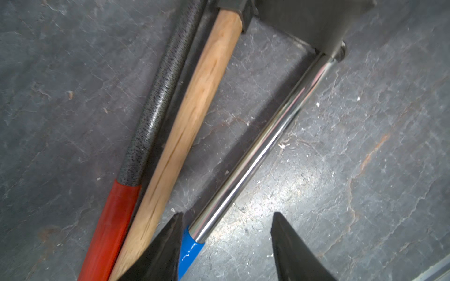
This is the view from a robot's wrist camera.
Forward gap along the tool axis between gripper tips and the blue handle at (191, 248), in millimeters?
Approximately 29 mm.
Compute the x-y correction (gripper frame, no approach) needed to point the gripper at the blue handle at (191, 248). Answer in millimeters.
Left: 34 mm, then down: 72 mm.
